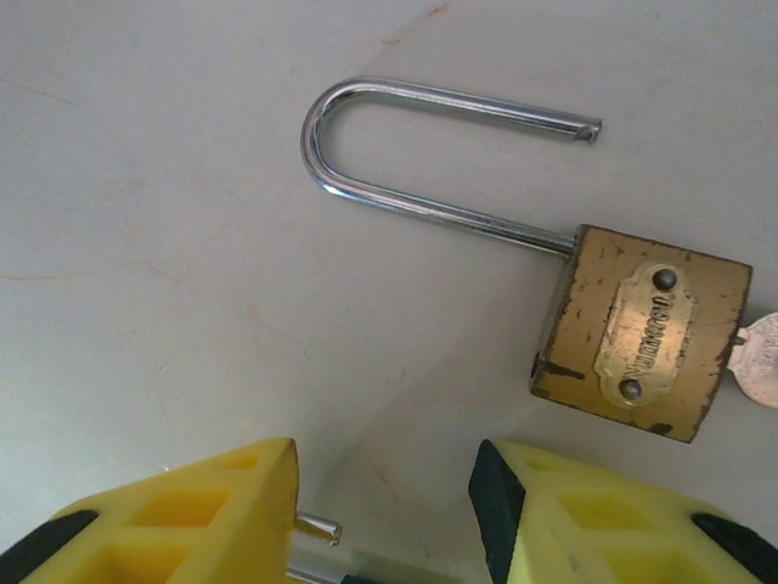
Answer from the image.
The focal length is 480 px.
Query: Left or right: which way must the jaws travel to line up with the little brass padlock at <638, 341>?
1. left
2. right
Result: 2. right
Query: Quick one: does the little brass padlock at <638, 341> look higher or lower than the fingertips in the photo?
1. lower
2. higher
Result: 2. higher
